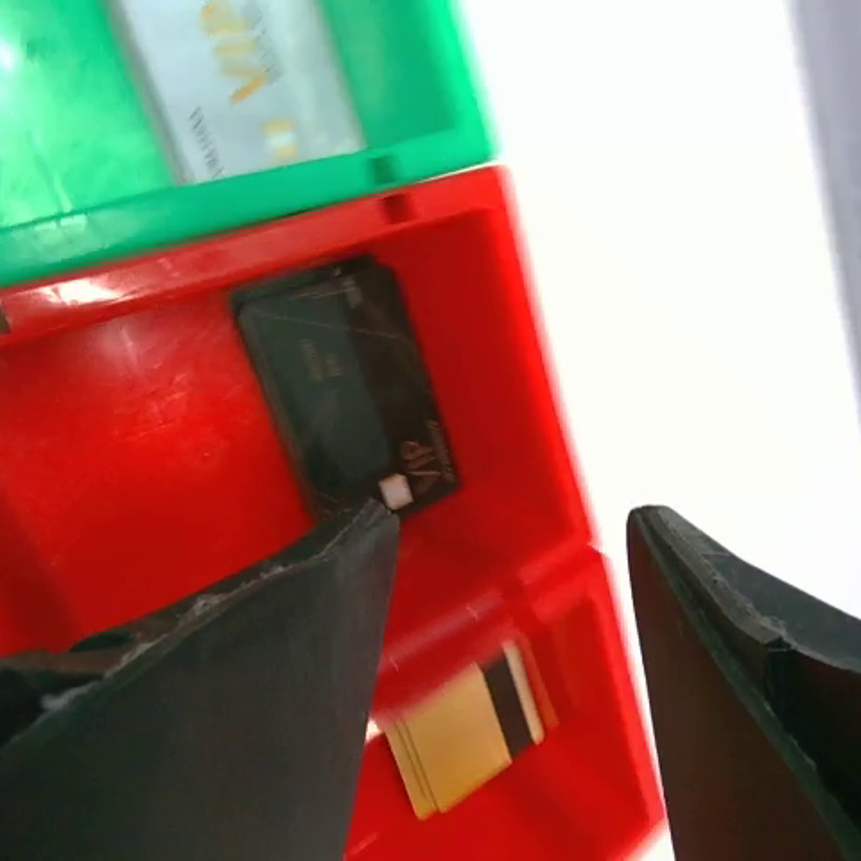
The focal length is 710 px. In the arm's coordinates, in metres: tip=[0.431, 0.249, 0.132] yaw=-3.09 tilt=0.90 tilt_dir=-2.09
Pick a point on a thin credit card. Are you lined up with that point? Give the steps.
Thin credit card: pixel (330, 339)
Spot straight below the gripper: (333, 438)
Offset right in the picture ≈ 0.000 m
Offset up in the picture ≈ 0.033 m
Picture right, in the arm's axes = (cos(yaw), sin(yaw)) = (cos(-3.09), sin(-3.09)) = (-0.999, -0.052)
Picture up, in the arm's axes = (-sin(yaw), cos(yaw)) = (0.052, -0.999)
Move = offset right · picture right + offset up · picture up = 0.000 · (-0.999, -0.052) + 0.033 · (0.052, -0.999) = (0.002, -0.033) m
Goal = tip + move = (0.431, 0.249) + (0.002, -0.033) = (0.433, 0.216) m
Distance to move = √(0.002² + (-0.033)²) = 0.033 m
Lined up (within 0.02 m)? 0.033 ≥ 0.02, so no
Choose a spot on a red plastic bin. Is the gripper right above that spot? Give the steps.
Red plastic bin: pixel (122, 470)
Spot straight below the gripper: (333, 438)
Offset right in the picture ≈ -0.062 m
Offset up in the picture ≈ -0.006 m
Picture right, in the arm's axes = (cos(yaw), sin(yaw)) = (cos(-3.09), sin(-3.09)) = (-0.999, -0.052)
Picture up, in the arm's axes = (-sin(yaw), cos(yaw)) = (0.052, -0.999)
Move = offset right · picture right + offset up · picture up = -0.062 · (-0.999, -0.052) + (-0.006) · (0.052, -0.999) = (0.062, 0.009) m
Goal = tip + move = (0.431, 0.249) + (0.062, 0.009) = (0.493, 0.258) m
Distance to move = √(0.062² + 0.009²) = 0.063 m
Lined up (within 0.02 m)? 0.063 ≥ 0.02, so no
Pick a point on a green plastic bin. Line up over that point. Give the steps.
Green plastic bin: pixel (79, 135)
Spot straight below the gripper: (333, 438)
Offset right in the picture ≈ -0.066 m
Offset up in the picture ≈ 0.091 m
Picture right, in the arm's axes = (cos(yaw), sin(yaw)) = (cos(-3.09), sin(-3.09)) = (-0.999, -0.052)
Picture up, in the arm's axes = (-sin(yaw), cos(yaw)) = (0.052, -0.999)
Move = offset right · picture right + offset up · picture up = -0.066 · (-0.999, -0.052) + 0.091 · (0.052, -0.999) = (0.071, -0.087) m
Goal = tip + move = (0.431, 0.249) + (0.071, -0.087) = (0.502, 0.162) m
Distance to move = √(0.071² + (-0.087)²) = 0.112 m
Lined up to begin with (within 0.02 m)? 0.112 ≥ 0.02, so no
